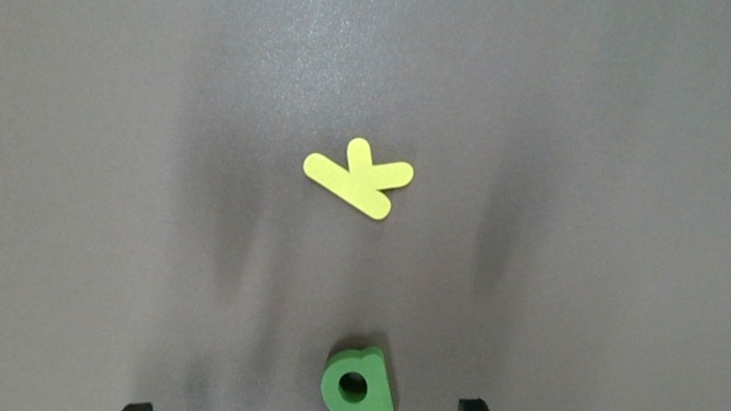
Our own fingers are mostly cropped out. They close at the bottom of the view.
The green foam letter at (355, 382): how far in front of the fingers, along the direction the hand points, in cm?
2.7 cm
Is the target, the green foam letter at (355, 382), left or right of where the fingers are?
right
